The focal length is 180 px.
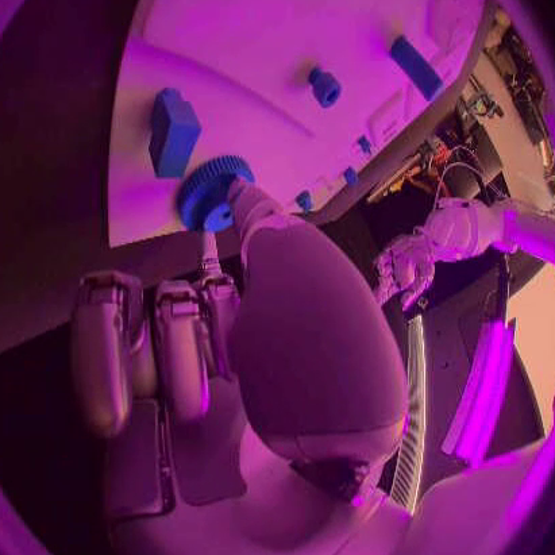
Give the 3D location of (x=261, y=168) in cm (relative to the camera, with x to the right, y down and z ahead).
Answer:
(-1.3, -7.5, 14.4)

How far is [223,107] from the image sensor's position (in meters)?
0.07

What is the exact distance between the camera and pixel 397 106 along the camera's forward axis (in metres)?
0.15

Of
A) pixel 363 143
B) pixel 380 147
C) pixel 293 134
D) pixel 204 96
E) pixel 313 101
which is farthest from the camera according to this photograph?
pixel 380 147

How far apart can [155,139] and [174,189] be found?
5.5 cm

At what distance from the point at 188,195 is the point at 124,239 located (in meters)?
0.06

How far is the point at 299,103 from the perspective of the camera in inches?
3.41

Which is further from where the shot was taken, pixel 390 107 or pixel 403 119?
pixel 403 119

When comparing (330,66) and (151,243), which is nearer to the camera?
(330,66)

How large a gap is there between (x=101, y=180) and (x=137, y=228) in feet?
0.15

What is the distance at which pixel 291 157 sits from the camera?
6.06 inches

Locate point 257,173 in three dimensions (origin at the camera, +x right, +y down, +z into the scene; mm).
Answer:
(-17, -73, 148)

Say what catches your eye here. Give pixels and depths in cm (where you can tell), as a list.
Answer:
- gear (214,195)
- blue block (174,133): 4.7 cm

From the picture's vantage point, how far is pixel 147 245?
0.451 feet

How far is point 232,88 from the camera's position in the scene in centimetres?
6.7

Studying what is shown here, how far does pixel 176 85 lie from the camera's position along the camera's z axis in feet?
0.17

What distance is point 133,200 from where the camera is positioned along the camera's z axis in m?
0.08

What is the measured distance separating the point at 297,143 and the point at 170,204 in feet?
0.37
